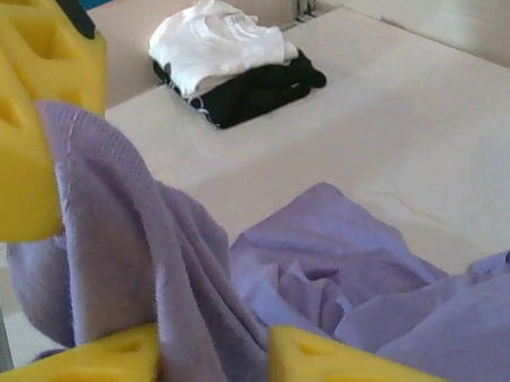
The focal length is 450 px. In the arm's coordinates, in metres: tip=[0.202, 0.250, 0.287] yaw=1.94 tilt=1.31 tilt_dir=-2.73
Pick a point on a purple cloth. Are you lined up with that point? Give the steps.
Purple cloth: pixel (139, 256)
Where the gripper would land, going straight down: (220, 345)
Gap right in the image ~ -0.011 m
Gap up in the image ~ 0.005 m
Image right, in the arm's axes = (cos(yaw), sin(yaw)) = (cos(1.94), sin(1.94)) = (-0.361, 0.933)
Image up, in the arm's axes = (-sin(yaw), cos(yaw)) = (-0.933, -0.361)
Move = gap right * image right + gap up * image up = -0.011 * (-0.361, 0.933) + 0.005 * (-0.933, -0.361) = (-0.001, -0.012) m
Target = tip + move = (0.202, 0.250) + (-0.001, -0.012) = (0.201, 0.238) m
Length of the move = sqrt((-0.001)**2 + (-0.012)**2) = 0.012 m
Lined up (within 0.02 m)? 0.012 < 0.02, so yes
